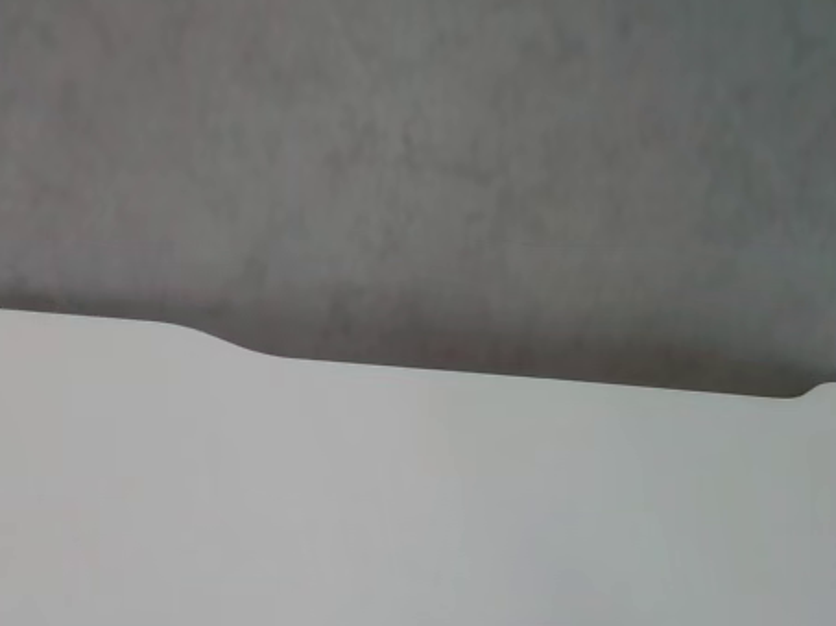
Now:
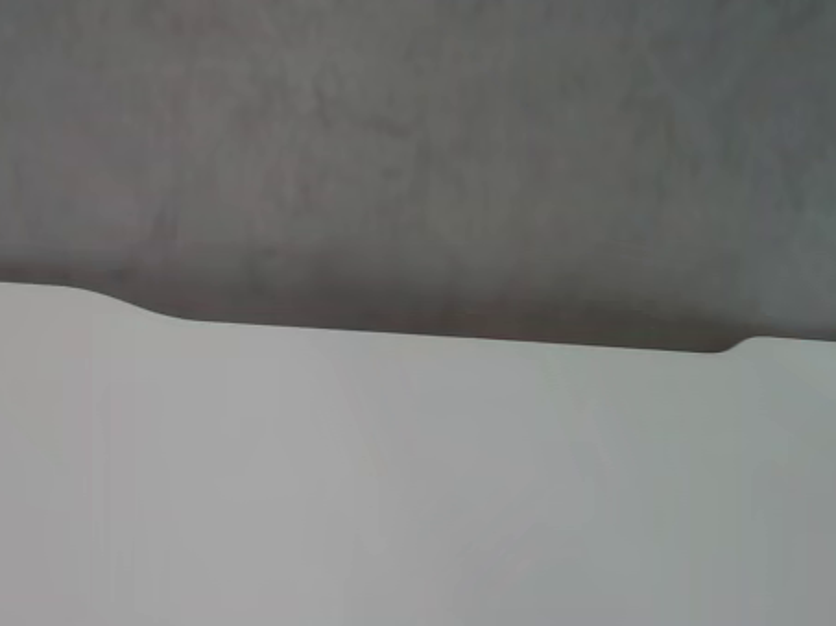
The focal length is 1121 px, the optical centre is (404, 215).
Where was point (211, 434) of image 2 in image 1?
[303, 470]
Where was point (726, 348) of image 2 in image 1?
[800, 393]
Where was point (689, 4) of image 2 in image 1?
[767, 56]
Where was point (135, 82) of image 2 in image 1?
[235, 129]
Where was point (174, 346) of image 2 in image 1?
[265, 381]
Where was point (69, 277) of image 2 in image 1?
[165, 313]
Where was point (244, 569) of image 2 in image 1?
[339, 603]
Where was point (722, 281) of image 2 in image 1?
[795, 326]
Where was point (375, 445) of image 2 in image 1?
[458, 484]
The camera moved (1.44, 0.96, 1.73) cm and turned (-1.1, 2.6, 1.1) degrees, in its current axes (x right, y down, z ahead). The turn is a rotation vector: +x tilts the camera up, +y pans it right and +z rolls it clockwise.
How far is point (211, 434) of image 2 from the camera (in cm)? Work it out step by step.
In image 1: (303, 470)
Lens distortion: small
Corrected for the turn = (303, 470) rotated by (1.1, -2.6, -1.1) degrees = (257, 451)
Disparity in x = 257 − 211 = 46 px
Pixels from centre = 257 − 404 = -147 px
Depth = (focal length × move right − pixels from centre × move ahead) / disparity = (1121 × 1.44 − (-147) × 1.73) / 46 = (1614.24 − (-254.31)) / 46 = 1868.55 / 46 = 40.6 cm
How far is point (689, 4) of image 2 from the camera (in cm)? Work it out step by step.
In image 1: (767, 56)
Lens distortion: small
Corrected for the turn = (767, 56) rotated by (1.1, -2.6, -1.1) degrees = (709, 30)
Disparity in y = 30 − 4 = 26 px
Pixels from centre = 30 − 215 = -185 px
Depth = (focal length × move down − pixels from centre × move ahead) / disparity = (1121 × 0.96 − (-185) × 1.73) / 26 = (1076.16 − (-320.05)) / 26 = 1396.21 / 26 = 53.7 cm
